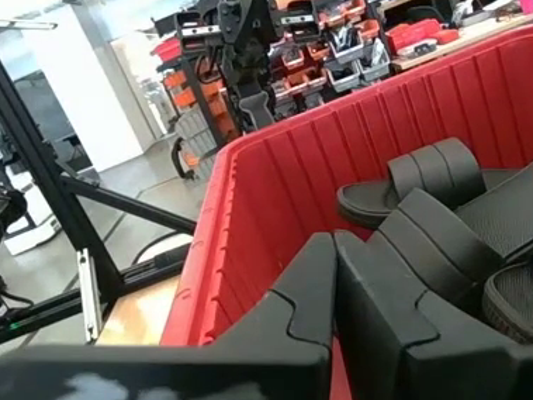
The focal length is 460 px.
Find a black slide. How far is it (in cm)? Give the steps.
Pixel: (439, 169)
Opposite edges: (341, 212), (477, 163)
Size in the image = sqrt((477 - 341)^2 + (212 - 163)^2) = 145 px
Real size ≈ 13.6 cm
Distance from the camera = focal length * real size / size in the image = 460 * 13.6 / 145 = 43.1 cm
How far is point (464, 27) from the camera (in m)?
2.528
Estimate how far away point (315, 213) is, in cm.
62.1
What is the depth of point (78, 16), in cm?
535.6
